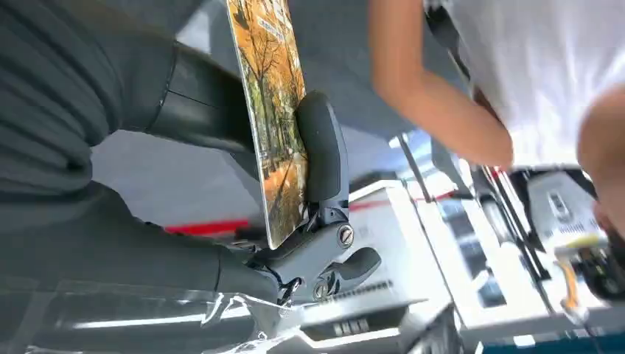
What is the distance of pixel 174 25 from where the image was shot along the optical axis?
1.336 metres

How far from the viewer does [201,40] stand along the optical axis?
1361 millimetres

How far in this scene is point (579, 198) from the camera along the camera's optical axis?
4.522 feet

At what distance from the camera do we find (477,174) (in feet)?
5.581

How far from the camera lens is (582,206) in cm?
137.1

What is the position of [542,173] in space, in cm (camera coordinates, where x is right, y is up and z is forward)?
(107.3, 2.6, 147.9)

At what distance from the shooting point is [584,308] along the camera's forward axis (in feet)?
4.596

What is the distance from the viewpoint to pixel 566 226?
4.605 ft

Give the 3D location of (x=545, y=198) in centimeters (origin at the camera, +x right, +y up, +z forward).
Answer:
(107.5, -8.7, 146.3)

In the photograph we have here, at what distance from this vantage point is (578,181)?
138.6cm
